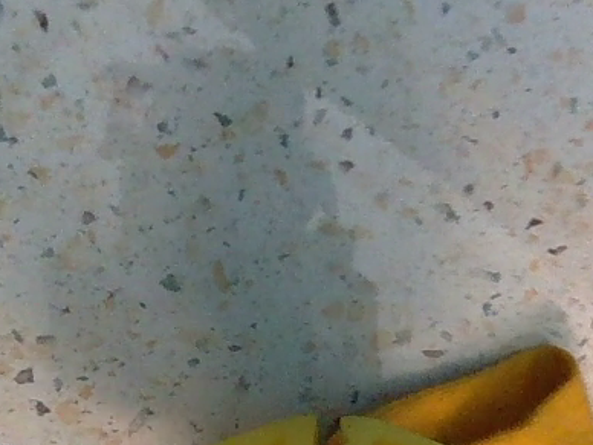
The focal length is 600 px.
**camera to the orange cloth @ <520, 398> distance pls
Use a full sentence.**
In camera coordinates, the orange cloth @ <520, 398> has a depth of 0.101 metres.

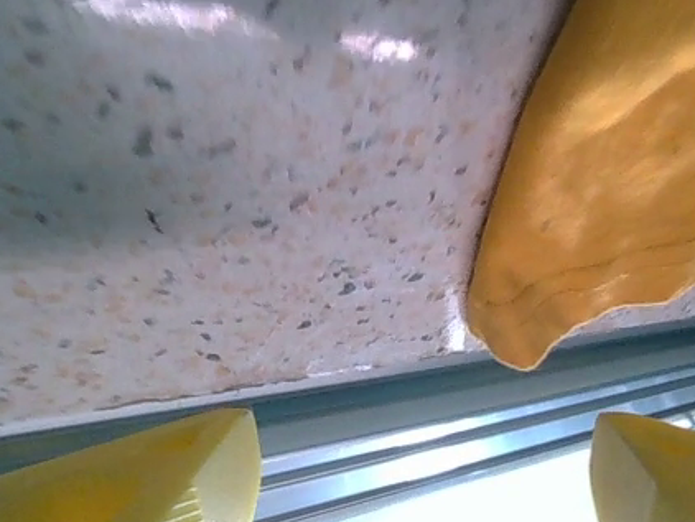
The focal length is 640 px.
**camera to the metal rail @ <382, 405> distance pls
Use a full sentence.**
In camera coordinates, the metal rail @ <382, 405> has a depth of 0.200 metres.

